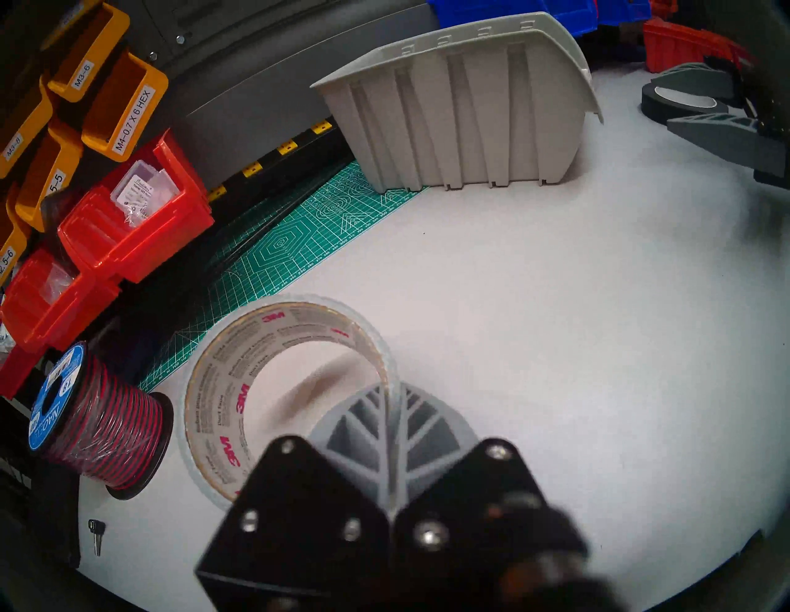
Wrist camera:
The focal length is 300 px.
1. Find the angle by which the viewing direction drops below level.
46 deg
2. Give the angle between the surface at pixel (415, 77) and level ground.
84 deg
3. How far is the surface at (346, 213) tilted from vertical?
90 deg
